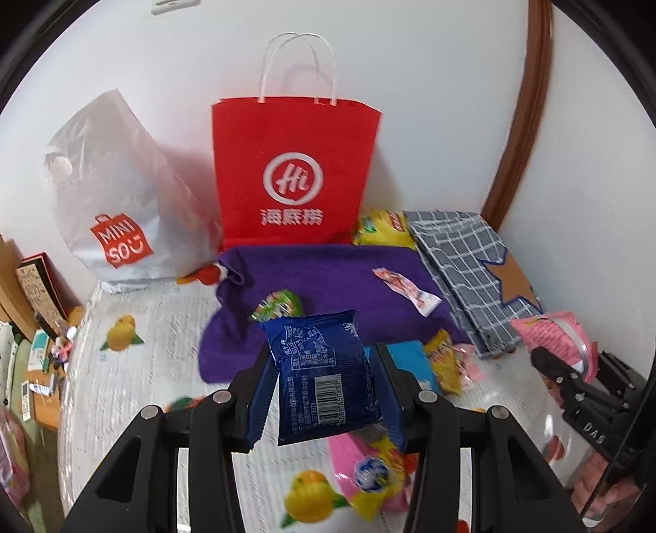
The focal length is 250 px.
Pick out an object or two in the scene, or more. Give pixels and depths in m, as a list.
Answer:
- purple towel (328, 279): 0.423 m
- fruit-print tablecloth (123, 369): 0.255 m
- dark blue snack packet (324, 377): 0.100 m
- red paper bag (293, 172): 0.335 m

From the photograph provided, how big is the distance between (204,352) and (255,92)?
0.407 m

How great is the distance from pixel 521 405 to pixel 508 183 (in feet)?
1.873

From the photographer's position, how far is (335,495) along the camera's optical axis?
199 millimetres

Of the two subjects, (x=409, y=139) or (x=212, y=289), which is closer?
(x=212, y=289)

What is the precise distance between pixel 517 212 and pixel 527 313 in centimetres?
32.6

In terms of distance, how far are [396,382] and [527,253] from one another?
70.7 centimetres

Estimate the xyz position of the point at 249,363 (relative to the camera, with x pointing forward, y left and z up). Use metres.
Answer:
(0.271, 0.085, -0.091)

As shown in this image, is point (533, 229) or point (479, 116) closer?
point (479, 116)

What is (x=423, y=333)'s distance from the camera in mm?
357

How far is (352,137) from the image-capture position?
1.004 ft

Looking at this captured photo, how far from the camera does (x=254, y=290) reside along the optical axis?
1.269 feet

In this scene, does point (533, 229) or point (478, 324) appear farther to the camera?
point (533, 229)

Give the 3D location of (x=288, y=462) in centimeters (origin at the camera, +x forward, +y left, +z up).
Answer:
(22.4, 3.8, -19.4)

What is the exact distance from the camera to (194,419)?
0.200 ft

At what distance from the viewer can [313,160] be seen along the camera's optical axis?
32.7 centimetres

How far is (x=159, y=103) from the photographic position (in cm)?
27.5

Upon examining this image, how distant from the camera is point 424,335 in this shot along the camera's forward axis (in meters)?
0.352
